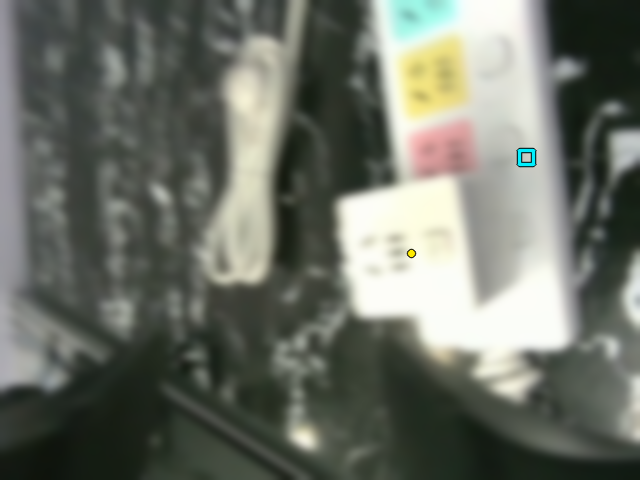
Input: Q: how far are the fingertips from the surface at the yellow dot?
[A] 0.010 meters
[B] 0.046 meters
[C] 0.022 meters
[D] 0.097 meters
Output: [D] 0.097 meters
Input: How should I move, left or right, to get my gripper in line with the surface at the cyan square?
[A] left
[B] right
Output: [B] right
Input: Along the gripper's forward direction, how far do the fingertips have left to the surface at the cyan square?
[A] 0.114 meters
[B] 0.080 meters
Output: [A] 0.114 meters
